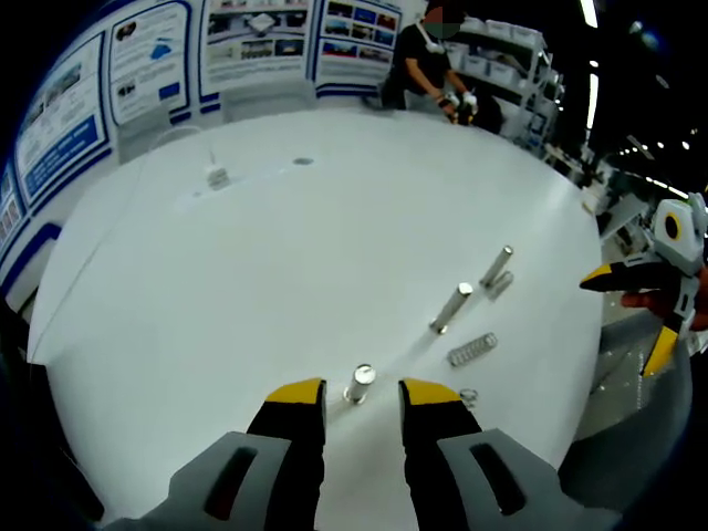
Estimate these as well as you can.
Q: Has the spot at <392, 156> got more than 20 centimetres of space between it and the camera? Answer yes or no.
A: yes
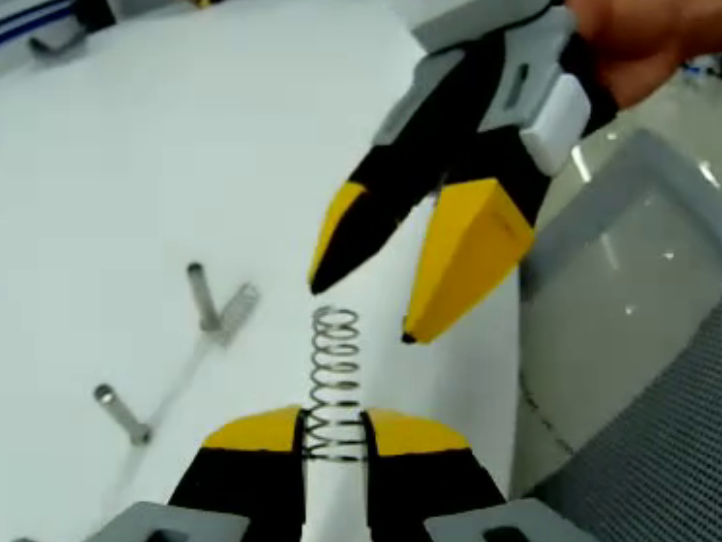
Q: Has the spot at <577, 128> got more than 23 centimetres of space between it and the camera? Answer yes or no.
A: no
